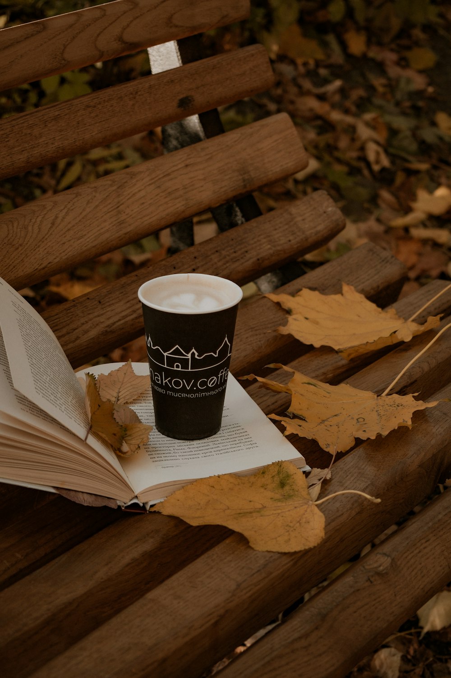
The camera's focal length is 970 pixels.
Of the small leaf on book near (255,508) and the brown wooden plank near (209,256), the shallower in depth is the small leaf on book.
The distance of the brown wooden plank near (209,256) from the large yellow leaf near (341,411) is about 31 cm.
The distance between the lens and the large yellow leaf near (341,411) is 81 cm.
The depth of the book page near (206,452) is 78 cm.
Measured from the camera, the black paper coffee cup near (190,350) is 74 cm away.
